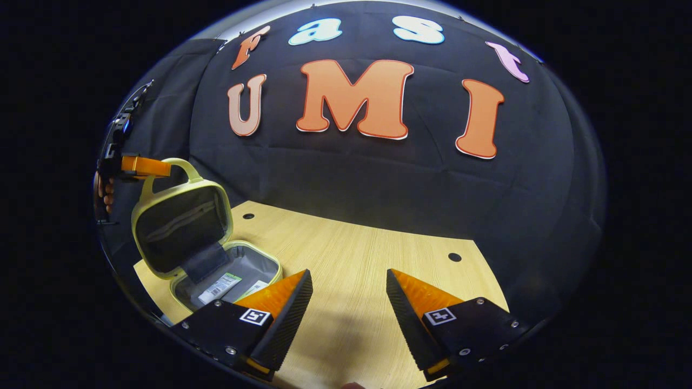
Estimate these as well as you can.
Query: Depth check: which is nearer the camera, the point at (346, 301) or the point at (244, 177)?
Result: the point at (346, 301)
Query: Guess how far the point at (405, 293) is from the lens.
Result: about 10.3 cm
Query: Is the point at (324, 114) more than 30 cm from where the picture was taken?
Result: yes
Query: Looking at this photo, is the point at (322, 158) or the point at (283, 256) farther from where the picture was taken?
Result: the point at (322, 158)
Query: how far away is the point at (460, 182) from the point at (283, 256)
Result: about 60.3 cm
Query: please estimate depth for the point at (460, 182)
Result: about 46.8 cm
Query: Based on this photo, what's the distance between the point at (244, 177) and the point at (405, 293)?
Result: about 82.4 cm
